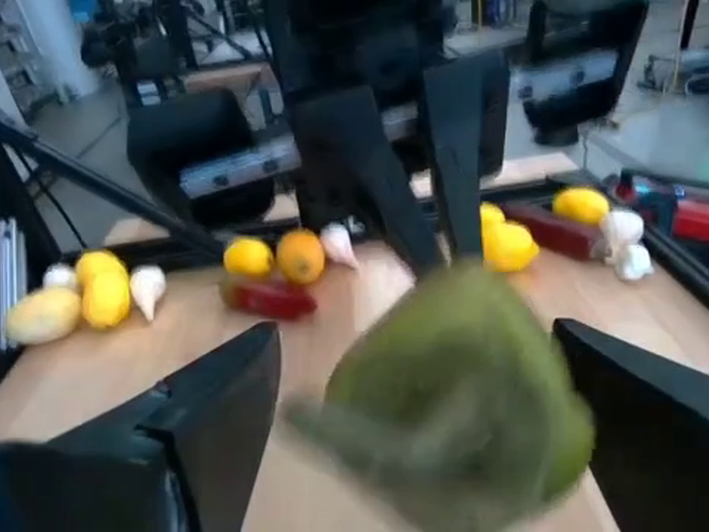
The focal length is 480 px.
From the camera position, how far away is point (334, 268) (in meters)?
0.600

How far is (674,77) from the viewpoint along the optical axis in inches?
135.69

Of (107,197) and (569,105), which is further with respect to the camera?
(107,197)

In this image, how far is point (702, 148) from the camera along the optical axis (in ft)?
8.629

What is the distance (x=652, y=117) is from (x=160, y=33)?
9.855 feet

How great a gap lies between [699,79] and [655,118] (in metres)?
0.710

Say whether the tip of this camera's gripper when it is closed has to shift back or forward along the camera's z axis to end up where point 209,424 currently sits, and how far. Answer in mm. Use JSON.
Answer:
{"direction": "back", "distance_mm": 38}

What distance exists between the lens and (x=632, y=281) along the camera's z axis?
0.500 m

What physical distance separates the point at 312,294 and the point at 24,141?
1.186 feet

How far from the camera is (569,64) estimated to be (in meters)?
0.183

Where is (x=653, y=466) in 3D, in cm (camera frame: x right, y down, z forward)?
(4.5, 3.0, 7.2)

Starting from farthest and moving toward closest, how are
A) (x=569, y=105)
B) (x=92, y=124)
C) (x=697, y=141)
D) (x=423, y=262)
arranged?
(x=92, y=124), (x=697, y=141), (x=569, y=105), (x=423, y=262)

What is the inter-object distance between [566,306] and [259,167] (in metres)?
0.396

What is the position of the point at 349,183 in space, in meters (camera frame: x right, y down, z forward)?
(-0.002, -0.029, 0.171)

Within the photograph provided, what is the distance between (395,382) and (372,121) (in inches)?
4.14

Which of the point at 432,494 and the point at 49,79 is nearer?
the point at 432,494

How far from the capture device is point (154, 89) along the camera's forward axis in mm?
1932

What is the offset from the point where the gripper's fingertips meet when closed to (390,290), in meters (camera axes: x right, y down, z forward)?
(0.029, 0.010, 0.438)

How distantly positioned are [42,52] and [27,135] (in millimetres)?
4241

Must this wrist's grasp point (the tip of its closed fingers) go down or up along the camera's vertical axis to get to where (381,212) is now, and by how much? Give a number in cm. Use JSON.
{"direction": "up", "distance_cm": 3.6}

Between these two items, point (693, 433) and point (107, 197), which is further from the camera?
point (107, 197)

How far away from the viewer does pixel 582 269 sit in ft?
1.733

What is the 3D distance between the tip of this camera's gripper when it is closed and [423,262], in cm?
5.1

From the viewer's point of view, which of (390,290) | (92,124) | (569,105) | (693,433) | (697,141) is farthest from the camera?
(92,124)

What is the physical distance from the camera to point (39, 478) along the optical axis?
0.040m

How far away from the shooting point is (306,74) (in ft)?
0.589

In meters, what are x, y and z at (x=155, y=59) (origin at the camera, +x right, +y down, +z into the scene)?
(-0.803, -0.833, 1.943)
